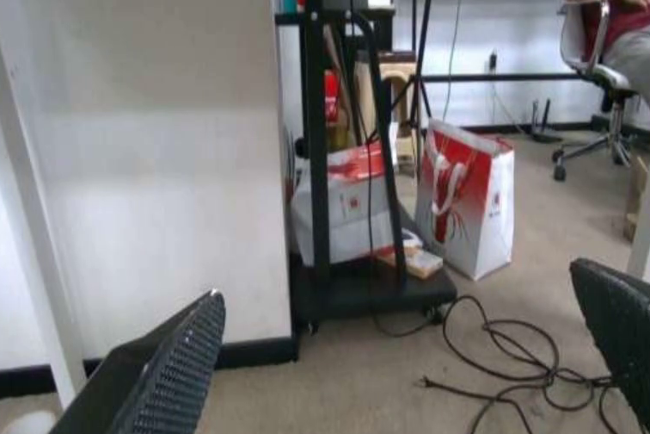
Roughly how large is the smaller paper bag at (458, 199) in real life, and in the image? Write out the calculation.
Real span ≈ 31.2 cm
Endpoints: (415, 196), (513, 204)
Span in the image = √((513 - 415)² + (204 - 196)²) = 98 px
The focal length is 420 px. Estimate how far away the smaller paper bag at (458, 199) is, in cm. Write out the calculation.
Distance from the camera = focal length × real span / span in the image = 420 × 31.2 / 98 = 133.7 cm
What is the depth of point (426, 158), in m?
1.36
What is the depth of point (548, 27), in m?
2.87
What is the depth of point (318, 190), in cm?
97.5
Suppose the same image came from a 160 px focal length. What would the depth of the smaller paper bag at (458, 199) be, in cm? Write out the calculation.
Distance from the camera = focal length × real span / span in the image = 160 × 31.2 / 98 = 50.9 cm
